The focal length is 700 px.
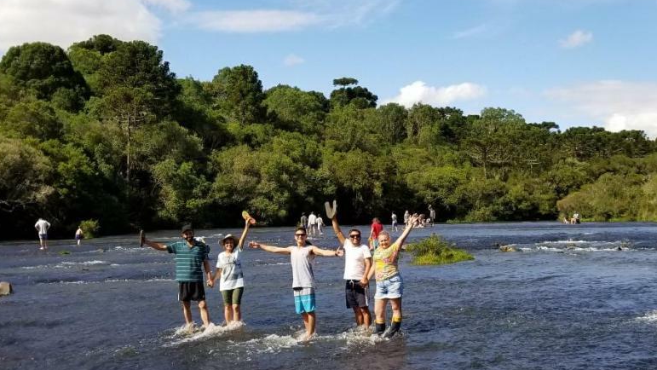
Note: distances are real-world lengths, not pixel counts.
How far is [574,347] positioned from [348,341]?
15.0 feet

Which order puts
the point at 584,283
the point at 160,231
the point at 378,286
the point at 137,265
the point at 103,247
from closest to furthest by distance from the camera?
the point at 378,286, the point at 584,283, the point at 137,265, the point at 103,247, the point at 160,231

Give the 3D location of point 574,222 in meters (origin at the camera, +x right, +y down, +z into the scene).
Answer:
(26.66, 4.12, 74.65)

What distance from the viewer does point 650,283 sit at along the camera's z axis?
2327 centimetres

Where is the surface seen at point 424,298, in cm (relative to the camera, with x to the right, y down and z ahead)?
(289, 341, 2080)

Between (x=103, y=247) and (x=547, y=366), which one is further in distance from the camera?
(x=103, y=247)

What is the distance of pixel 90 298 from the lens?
73.4 feet

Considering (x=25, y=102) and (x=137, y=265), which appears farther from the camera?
(x=25, y=102)

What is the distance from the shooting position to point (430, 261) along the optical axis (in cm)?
3229

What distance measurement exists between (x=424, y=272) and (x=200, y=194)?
5357 centimetres

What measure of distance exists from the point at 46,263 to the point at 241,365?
26.1 m

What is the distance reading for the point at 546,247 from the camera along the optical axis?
40005mm

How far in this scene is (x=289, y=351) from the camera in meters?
13.9

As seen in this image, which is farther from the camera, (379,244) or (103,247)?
(103,247)

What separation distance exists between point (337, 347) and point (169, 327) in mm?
4852

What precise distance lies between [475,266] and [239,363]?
1905 cm

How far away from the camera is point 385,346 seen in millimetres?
14134

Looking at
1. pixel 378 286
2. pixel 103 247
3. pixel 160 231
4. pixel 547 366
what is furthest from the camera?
pixel 160 231

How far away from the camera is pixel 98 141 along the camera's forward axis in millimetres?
78217

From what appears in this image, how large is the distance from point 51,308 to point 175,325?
17.9 ft

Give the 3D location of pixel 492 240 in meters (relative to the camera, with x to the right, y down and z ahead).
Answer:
(11.43, 3.90, 48.35)

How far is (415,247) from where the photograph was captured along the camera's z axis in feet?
116

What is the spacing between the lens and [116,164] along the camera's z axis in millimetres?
78245
